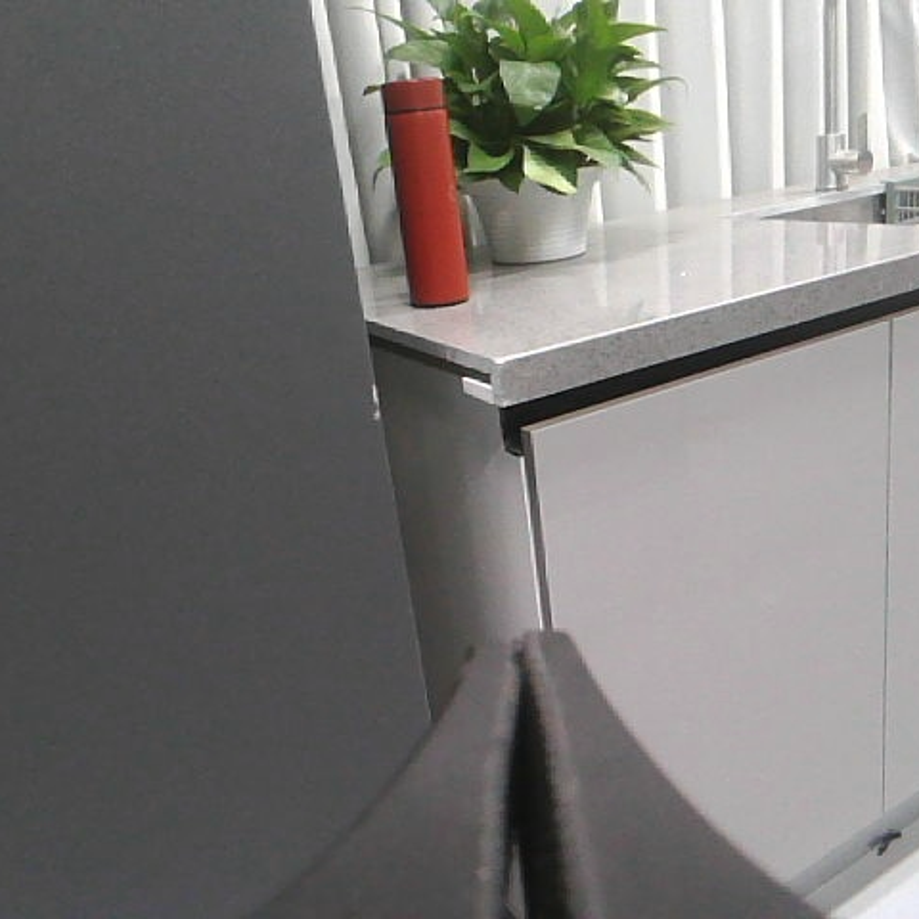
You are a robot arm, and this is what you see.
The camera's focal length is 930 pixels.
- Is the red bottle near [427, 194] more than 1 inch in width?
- Yep.
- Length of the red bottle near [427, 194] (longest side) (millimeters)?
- 232 millimeters.
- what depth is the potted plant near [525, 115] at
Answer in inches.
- 43.0 inches.
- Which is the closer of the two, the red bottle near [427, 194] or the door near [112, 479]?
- The door.
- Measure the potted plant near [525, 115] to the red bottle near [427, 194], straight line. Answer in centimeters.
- 18.6 centimeters.
